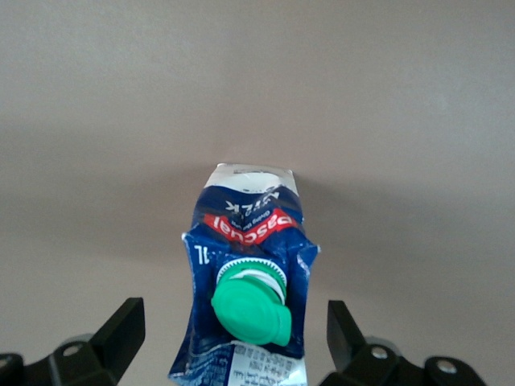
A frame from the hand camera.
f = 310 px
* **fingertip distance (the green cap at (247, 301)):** 4 cm
